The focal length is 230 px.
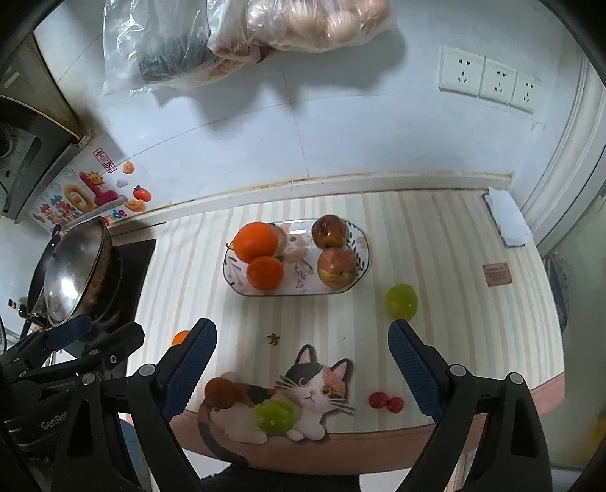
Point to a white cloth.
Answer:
(508, 217)

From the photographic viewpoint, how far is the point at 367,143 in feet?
1.332

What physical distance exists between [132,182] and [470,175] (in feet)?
2.767

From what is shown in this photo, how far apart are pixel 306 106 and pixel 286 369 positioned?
1.456 feet

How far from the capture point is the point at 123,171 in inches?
16.92

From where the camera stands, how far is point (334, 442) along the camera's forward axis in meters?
0.278

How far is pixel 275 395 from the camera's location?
0.333m

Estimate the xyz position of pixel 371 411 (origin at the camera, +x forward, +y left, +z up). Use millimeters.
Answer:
(294, -109, -238)

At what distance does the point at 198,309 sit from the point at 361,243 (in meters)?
0.344

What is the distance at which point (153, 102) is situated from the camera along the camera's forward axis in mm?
297

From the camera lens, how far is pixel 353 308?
15.12 inches

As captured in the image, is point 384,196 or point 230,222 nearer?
point 384,196

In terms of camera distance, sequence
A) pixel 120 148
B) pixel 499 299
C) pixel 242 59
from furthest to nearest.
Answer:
pixel 120 148
pixel 499 299
pixel 242 59

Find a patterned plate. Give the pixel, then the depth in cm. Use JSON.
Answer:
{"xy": [363, 242], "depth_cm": 41.4}

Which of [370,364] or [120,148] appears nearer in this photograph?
[370,364]

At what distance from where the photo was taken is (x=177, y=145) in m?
0.396

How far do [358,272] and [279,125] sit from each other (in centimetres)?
30.1

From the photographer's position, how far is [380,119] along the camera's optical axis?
35.4 cm

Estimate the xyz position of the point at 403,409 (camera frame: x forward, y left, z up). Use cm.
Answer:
(28.3, -15.8, -23.7)
